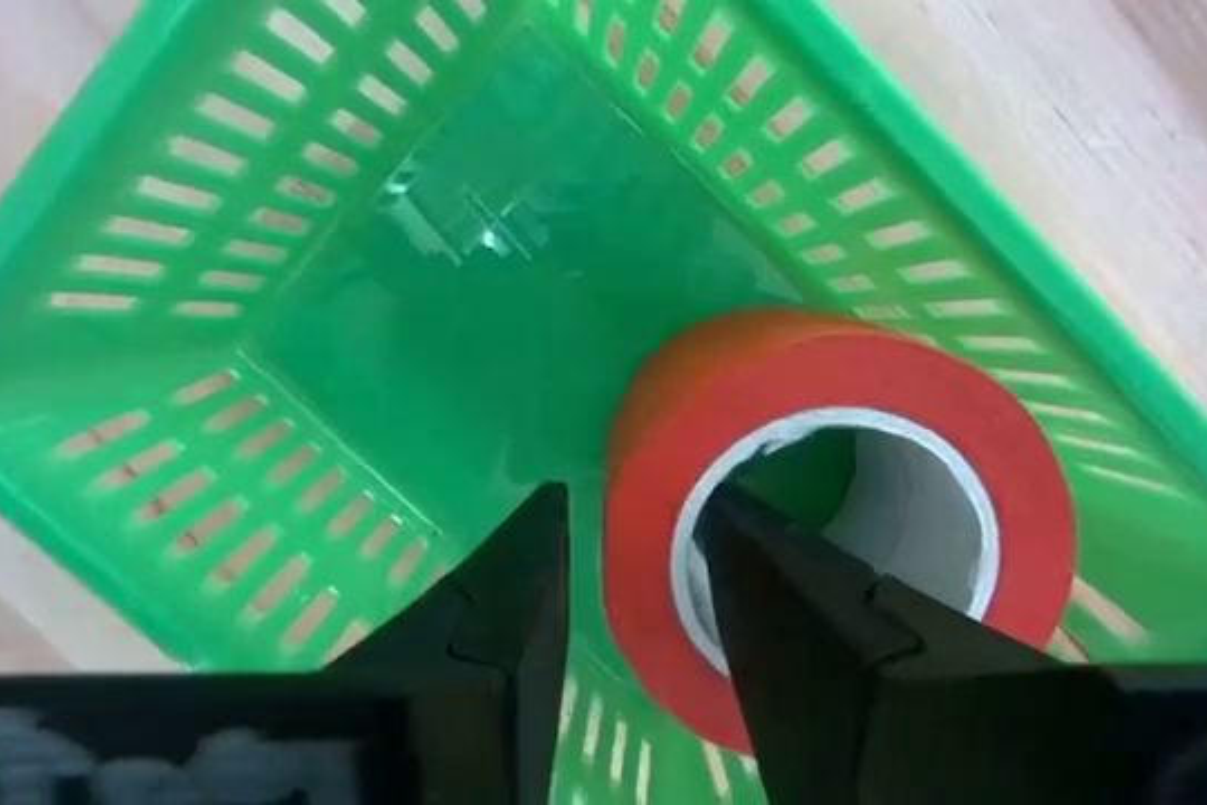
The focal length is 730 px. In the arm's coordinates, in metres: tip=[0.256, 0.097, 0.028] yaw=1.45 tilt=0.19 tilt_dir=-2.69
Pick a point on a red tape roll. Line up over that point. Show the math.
Red tape roll: at (857, 526)
Going straight down, the gripper lands at: (655, 522)
Error right in the image ~ 0.036 m
Error up in the image ~ -0.009 m
Image right, in the arm's axes = (cos(yaw), sin(yaw)) = (cos(1.45), sin(1.45)) = (0.121, 0.993)
Image up, in the arm's axes = (-sin(yaw), cos(yaw)) = (-0.993, 0.121)
Move = error right * image right + error up * image up = 0.036 * (0.121, 0.993) + (-0.009) * (-0.993, 0.121) = (0.013, 0.035) m
Goal = tip + move = (0.256, 0.097) + (0.013, 0.035) = (0.269, 0.132) m
Distance to move = sqrt(0.013**2 + 0.035**2) = 0.037 m
Lined up before moving (within 0.02 m)? 0.037 >= 0.02, so no
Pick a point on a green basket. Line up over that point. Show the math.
Green basket: at (211, 336)
Going straight down, the gripper lands at: (655, 522)
Error right in the image ~ -0.084 m
Error up in the image ~ 0.024 m
Image right, in the arm's axes = (cos(yaw), sin(yaw)) = (cos(1.45), sin(1.45)) = (0.121, 0.993)
Image up, in the arm's axes = (-sin(yaw), cos(yaw)) = (-0.993, 0.121)
Move = error right * image right + error up * image up = -0.084 * (0.121, 0.993) + 0.024 * (-0.993, 0.121) = (-0.034, -0.081) m
Goal = tip + move = (0.256, 0.097) + (-0.034, -0.081) = (0.222, 0.016) m
Distance to move = sqrt((-0.034)**2 + (-0.081)**2) = 0.088 m
Lined up before moving (within 0.02 m)? 0.088 >= 0.02, so no
